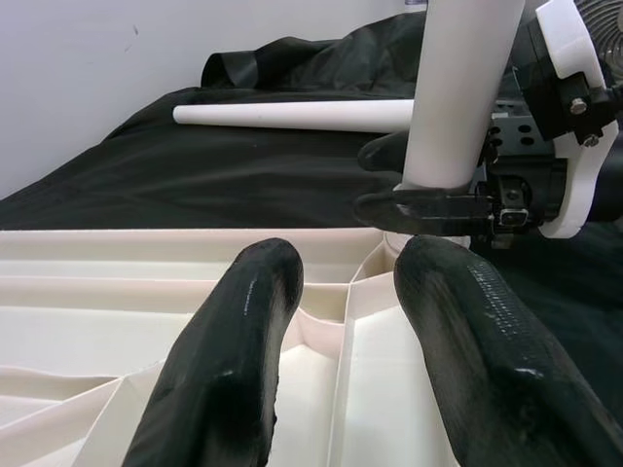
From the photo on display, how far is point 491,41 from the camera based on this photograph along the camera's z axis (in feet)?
0.58

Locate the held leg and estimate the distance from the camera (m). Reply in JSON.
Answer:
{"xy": [462, 88], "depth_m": 0.195}

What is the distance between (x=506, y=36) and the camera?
0.18 m

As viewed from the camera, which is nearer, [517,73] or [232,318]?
[232,318]

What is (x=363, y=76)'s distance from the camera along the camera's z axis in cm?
81.0

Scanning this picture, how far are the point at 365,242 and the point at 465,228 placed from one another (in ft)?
0.26

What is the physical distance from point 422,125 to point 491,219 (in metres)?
0.06

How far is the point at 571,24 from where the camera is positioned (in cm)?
15.8

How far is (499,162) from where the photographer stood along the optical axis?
0.21 m

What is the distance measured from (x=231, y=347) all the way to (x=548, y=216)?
0.680ft

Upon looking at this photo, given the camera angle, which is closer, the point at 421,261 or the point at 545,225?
the point at 421,261

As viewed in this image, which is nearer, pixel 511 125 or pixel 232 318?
pixel 232 318

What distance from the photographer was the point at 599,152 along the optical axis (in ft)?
0.58

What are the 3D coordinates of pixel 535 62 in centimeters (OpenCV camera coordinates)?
(9.2, -7.2, 16.7)

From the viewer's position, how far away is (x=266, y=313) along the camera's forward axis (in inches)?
2.70

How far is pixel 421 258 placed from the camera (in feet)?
0.27

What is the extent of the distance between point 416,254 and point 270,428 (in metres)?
0.04

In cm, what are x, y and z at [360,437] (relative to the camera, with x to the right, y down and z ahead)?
(2.0, 9.3, 18.2)
